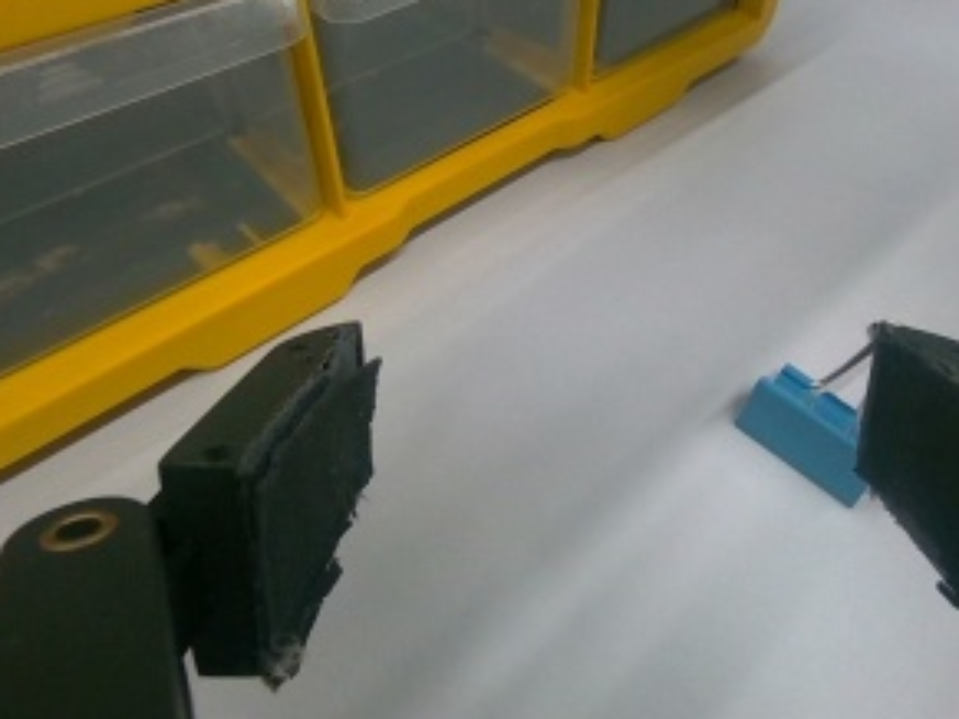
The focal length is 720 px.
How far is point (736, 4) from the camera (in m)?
0.359
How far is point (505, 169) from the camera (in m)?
0.283
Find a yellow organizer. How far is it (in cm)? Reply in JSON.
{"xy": [176, 113], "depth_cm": 18.3}
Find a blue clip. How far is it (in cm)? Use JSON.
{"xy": [799, 420], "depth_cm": 20.7}
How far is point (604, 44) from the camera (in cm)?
29.8
